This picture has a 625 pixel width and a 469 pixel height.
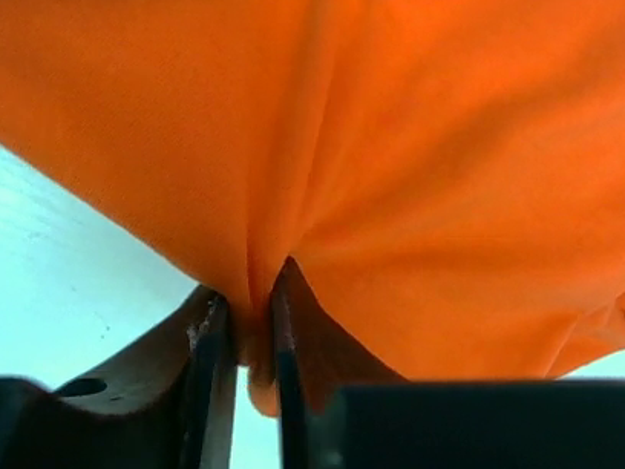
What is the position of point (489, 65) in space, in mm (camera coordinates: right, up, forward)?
(51, 49, 176)

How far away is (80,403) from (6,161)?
0.141 meters

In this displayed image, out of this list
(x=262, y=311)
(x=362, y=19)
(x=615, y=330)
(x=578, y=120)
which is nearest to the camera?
(x=262, y=311)

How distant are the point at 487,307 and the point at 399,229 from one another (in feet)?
0.139

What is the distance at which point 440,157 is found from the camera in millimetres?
176

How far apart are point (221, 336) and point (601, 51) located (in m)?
0.152

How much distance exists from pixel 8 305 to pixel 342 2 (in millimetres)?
141

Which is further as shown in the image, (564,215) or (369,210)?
(564,215)

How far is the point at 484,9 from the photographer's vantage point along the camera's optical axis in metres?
0.173

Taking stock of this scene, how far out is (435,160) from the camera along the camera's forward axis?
176 millimetres

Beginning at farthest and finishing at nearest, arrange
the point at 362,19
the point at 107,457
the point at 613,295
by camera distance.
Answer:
the point at 613,295 > the point at 362,19 > the point at 107,457

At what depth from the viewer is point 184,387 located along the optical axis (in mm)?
75

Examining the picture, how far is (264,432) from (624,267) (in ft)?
0.454

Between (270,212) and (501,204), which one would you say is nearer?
(270,212)

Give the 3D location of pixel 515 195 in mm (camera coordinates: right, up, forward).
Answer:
(61, 12, 187)

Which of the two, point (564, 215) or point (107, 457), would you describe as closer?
point (107, 457)

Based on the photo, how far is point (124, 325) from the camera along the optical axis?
0.205 metres

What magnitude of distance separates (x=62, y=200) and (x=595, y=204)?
0.561ft

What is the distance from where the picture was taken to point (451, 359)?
19.6 centimetres

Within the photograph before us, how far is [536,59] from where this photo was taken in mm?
180

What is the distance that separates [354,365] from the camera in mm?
85

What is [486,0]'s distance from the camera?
0.566 ft

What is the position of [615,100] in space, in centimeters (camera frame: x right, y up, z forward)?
(9.3, 4.2, 18.9)
